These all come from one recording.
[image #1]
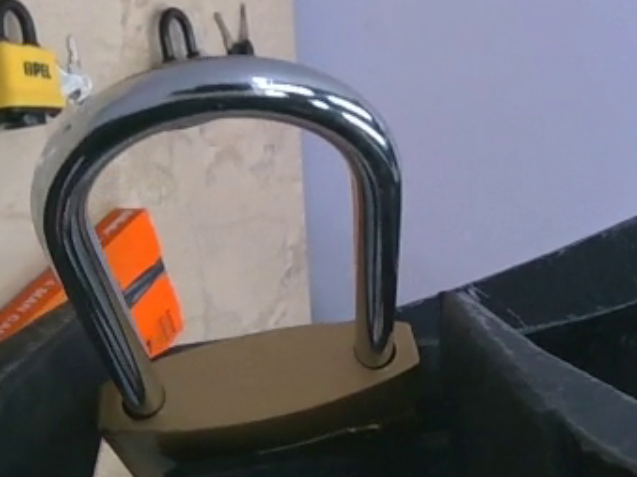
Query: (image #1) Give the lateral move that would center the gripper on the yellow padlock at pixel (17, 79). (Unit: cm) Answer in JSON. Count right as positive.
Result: {"right_cm": -14.4}
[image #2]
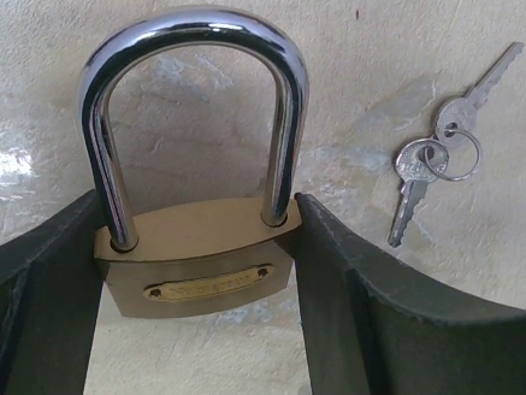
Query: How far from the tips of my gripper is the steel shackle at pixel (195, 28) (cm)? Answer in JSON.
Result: {"value_cm": 8.5}
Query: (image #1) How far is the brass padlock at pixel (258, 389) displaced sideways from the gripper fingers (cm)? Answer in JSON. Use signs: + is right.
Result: {"right_cm": -0.2}
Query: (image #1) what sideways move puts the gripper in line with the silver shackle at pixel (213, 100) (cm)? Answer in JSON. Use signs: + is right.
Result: {"right_cm": -0.3}
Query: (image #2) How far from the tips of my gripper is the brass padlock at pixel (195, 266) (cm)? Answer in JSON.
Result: {"value_cm": 3.3}
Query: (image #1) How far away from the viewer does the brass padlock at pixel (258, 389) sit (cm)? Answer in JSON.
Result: {"value_cm": 13.0}
